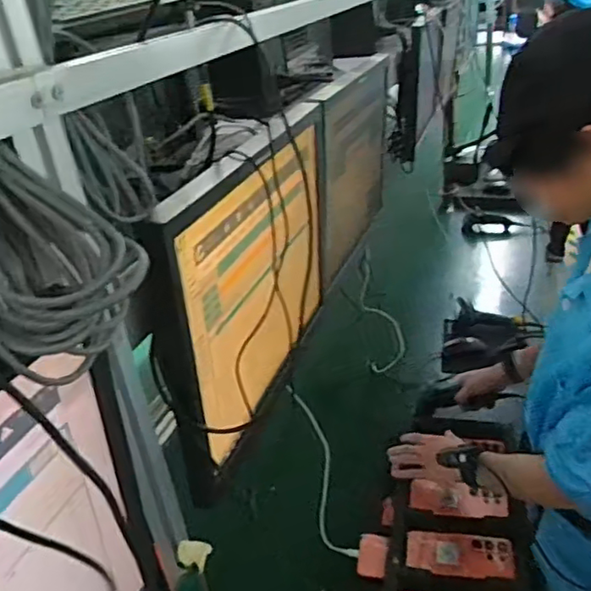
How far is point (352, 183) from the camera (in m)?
0.978
